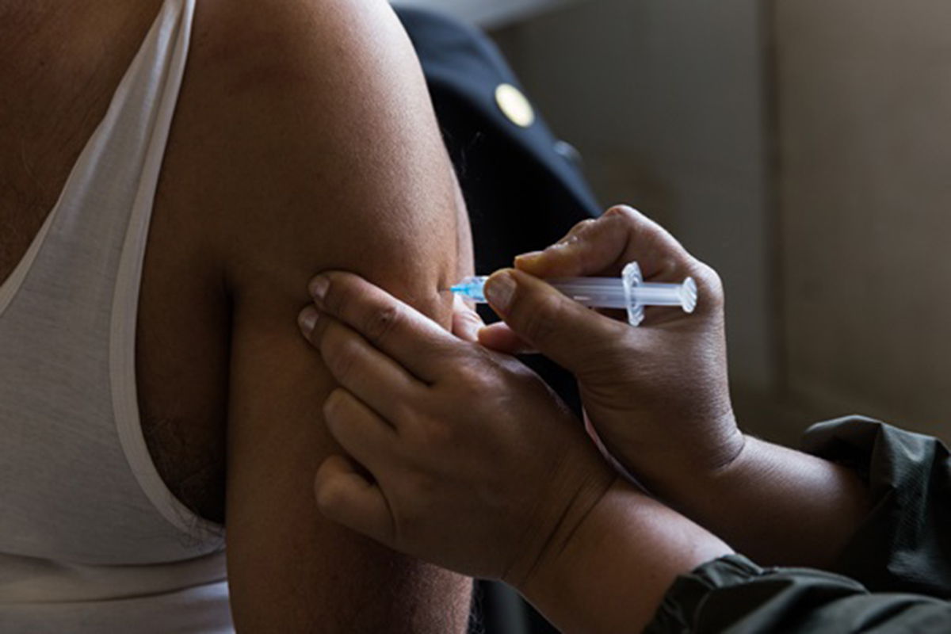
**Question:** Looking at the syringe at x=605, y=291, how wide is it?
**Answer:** 0.012 m

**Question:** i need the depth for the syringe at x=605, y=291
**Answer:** 0.838 m

